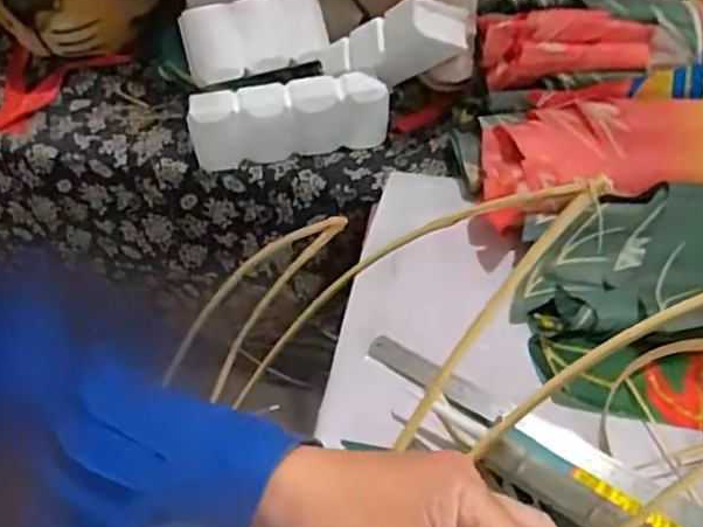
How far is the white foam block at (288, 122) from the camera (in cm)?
101.6
